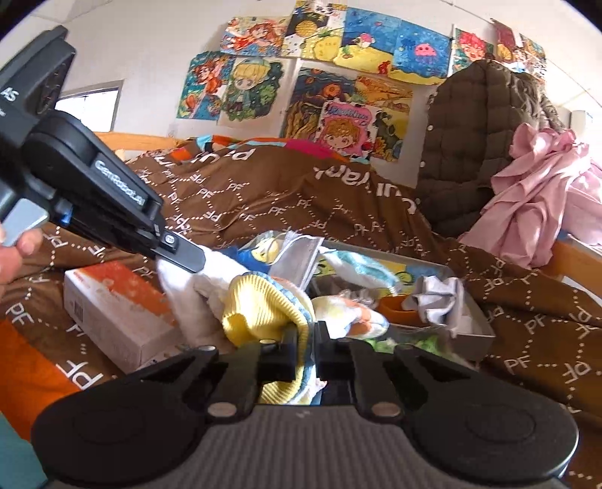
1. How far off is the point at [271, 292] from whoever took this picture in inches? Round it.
5
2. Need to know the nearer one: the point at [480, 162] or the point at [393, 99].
point at [480, 162]
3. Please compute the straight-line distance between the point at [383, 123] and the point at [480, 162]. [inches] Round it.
21
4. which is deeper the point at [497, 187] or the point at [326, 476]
point at [497, 187]
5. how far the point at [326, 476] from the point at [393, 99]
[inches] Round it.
51
